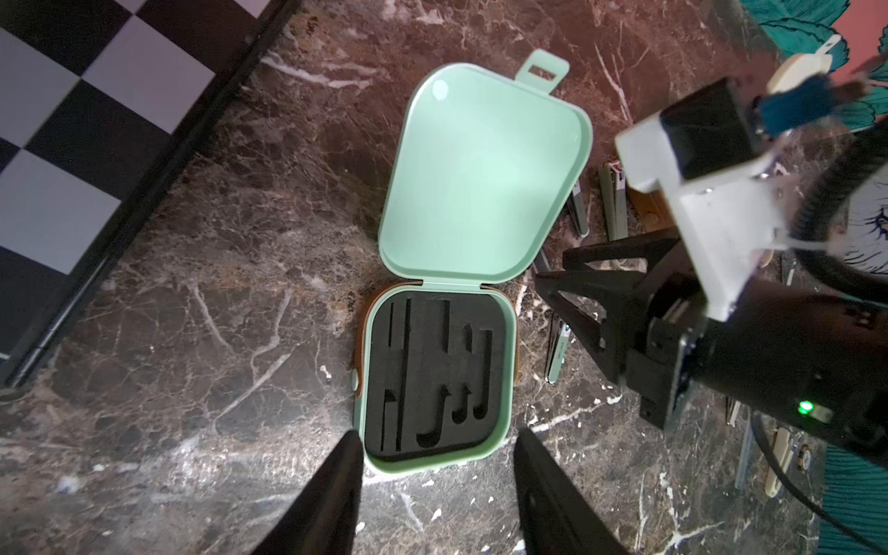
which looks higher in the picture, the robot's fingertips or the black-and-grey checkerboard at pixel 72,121 In the picture, the black-and-grey checkerboard at pixel 72,121 appears higher than the robot's fingertips.
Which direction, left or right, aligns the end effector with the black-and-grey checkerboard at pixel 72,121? Looks like left.
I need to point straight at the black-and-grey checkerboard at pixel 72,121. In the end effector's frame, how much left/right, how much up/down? It's 5.5 inches to the left and 3.2 inches up in the gripper's frame.
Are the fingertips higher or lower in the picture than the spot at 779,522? In the picture, the fingertips appear higher than the spot at 779,522.
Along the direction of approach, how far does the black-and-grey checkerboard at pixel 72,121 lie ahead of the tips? 2.7 inches in the pointing direction.
